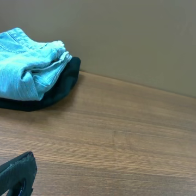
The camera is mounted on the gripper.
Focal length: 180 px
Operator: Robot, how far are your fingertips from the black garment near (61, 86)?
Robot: approximately 35.2 cm
